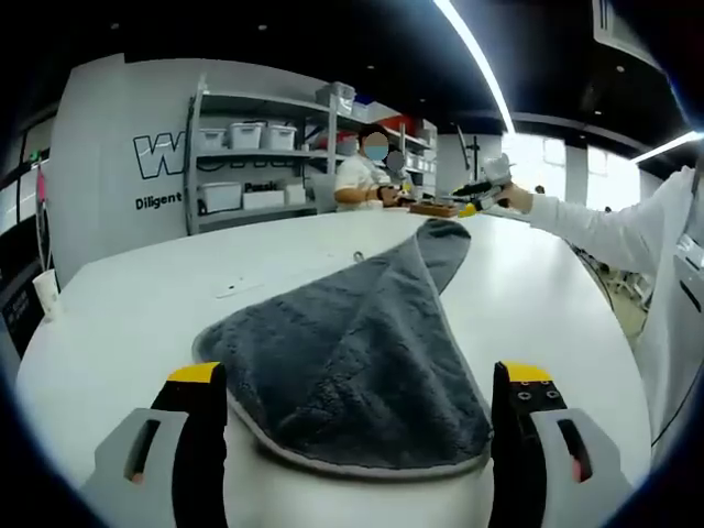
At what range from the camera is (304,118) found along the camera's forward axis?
250.4cm

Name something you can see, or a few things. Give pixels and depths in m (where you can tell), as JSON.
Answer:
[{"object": "white table", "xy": [121, 319]}, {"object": "white sleeve", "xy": [616, 237]}, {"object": "shelf", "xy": [248, 154], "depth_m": 1.720}]

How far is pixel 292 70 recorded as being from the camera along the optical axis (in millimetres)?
2288

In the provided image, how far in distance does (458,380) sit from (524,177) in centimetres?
630.0

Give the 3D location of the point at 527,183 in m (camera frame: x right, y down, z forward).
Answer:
(4.224, -1.994, 4.383)

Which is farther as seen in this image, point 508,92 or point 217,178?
point 508,92

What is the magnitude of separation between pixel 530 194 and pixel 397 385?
1.811 feet

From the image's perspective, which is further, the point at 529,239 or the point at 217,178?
the point at 217,178

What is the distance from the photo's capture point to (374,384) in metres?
0.158

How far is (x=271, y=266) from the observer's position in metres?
0.428

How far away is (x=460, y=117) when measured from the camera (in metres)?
4.409

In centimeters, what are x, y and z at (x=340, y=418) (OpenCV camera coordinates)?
(-1.1, 10.1, 12.8)

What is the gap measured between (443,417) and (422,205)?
1.405 meters

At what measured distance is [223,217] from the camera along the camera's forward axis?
179.0 centimetres

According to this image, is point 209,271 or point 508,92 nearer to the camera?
point 209,271

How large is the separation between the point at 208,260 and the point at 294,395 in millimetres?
447

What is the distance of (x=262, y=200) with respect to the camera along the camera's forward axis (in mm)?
2133

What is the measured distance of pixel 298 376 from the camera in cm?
16.7
